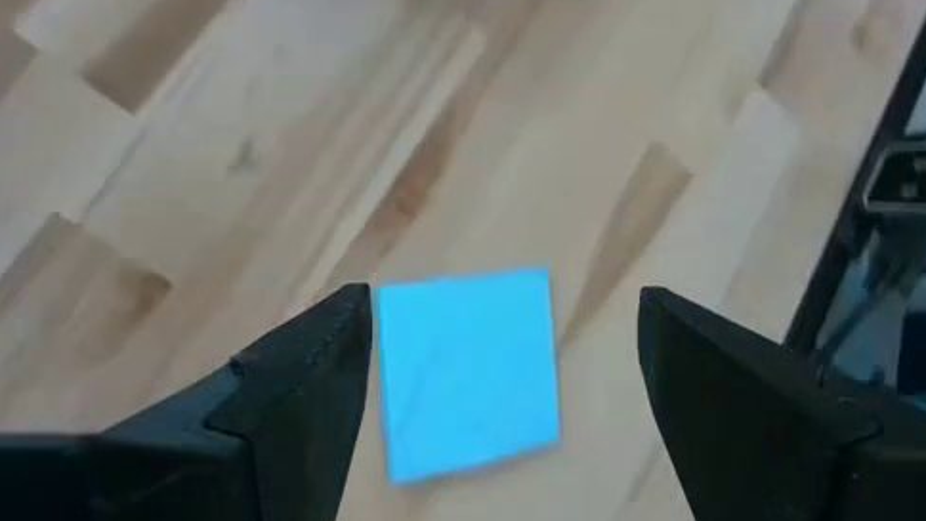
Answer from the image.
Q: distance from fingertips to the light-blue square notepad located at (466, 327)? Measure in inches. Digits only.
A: 5.8
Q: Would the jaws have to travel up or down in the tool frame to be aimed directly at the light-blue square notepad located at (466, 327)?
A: down
